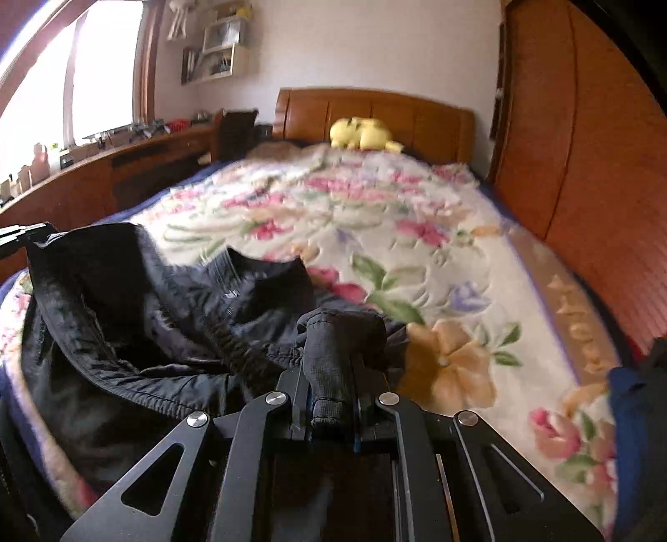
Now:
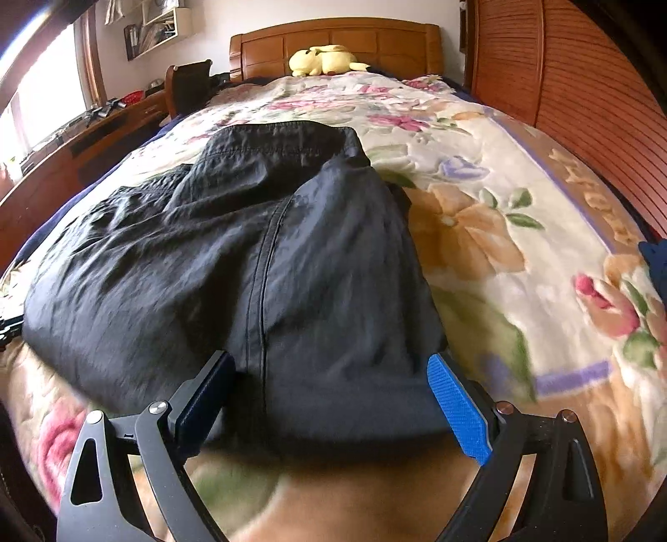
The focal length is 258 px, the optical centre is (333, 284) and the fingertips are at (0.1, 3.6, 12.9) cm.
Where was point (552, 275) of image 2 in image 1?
[514, 411]
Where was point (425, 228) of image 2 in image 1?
[420, 367]
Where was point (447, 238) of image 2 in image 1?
[438, 377]
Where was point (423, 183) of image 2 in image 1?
[431, 319]
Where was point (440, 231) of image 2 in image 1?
[434, 370]
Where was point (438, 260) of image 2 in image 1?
[427, 394]
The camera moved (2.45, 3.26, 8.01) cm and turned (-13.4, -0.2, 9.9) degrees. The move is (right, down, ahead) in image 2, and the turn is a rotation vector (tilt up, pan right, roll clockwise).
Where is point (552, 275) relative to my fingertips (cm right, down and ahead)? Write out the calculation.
In image 1: (514, 411)
Lens distortion: too large to triangulate
Depth ≈ 18.4 cm
Right of the camera ≈ 21.3 cm
Down from the camera ≈ -0.8 cm
From the fingertips = (right, down, depth) - fingertips = (21.3, -0.8, 18.4) - (0.1, 3.6, 12.9) = (21.2, -4.4, 5.5) cm
Would the fingertips close on that exact spot? no
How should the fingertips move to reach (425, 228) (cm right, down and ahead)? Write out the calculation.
In image 1: (420, 367)
Lens distortion: too large to triangulate
Depth ≈ 23.2 cm
Right of the camera ≈ 8.8 cm
Down from the camera ≈ -5.3 cm
From the fingertips = (right, down, depth) - fingertips = (8.8, -5.3, 23.2) - (0.1, 3.6, 12.9) = (8.7, -8.9, 10.3) cm
Would the fingertips close on that exact spot? no
